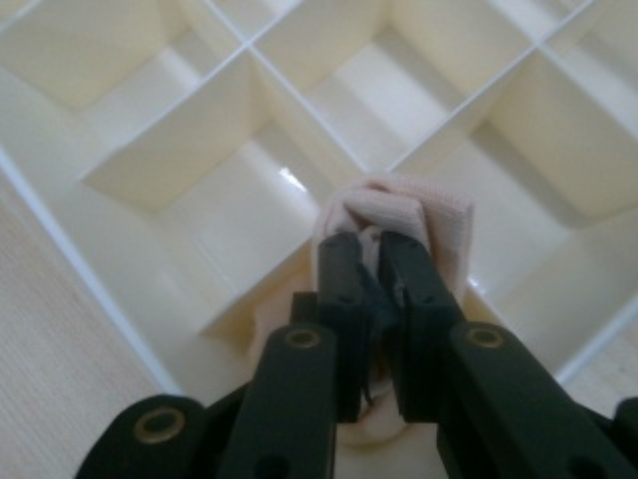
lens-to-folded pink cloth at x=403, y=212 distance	95 mm.
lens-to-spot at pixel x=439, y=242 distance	98 mm.
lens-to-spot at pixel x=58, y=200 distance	104 mm.
